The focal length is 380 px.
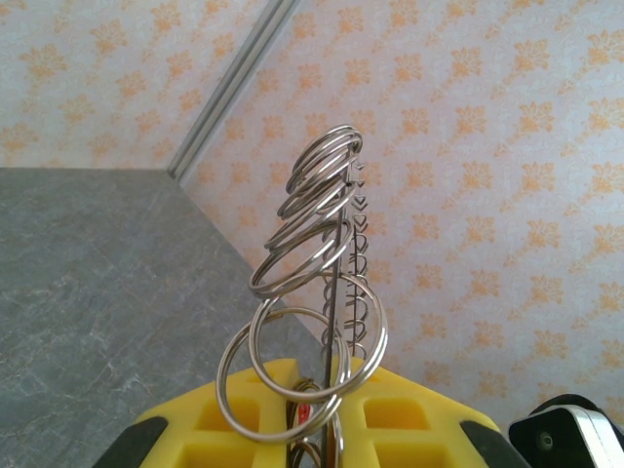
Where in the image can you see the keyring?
[336,273]

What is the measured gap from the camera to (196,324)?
0.564 metres

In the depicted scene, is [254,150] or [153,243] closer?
[153,243]

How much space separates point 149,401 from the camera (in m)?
0.433

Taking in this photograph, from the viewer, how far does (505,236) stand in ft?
2.117

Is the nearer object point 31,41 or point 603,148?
point 31,41

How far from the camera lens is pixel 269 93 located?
30.80 inches

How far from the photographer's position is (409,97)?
0.675 meters

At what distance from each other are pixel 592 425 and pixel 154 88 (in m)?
0.734

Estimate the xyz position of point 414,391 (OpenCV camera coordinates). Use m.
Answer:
(0.021, 0.030, 0.073)

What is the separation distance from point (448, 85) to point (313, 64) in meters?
0.256

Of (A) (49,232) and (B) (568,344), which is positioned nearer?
(A) (49,232)

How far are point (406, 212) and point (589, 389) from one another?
1.376 ft

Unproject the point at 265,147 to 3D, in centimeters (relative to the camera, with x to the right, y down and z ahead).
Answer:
(-8.7, -18.3, 80.3)

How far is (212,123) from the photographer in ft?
2.696

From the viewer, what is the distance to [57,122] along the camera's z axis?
58.5 centimetres

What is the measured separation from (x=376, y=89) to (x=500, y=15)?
0.219 meters

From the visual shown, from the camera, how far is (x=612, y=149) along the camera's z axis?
0.568 meters
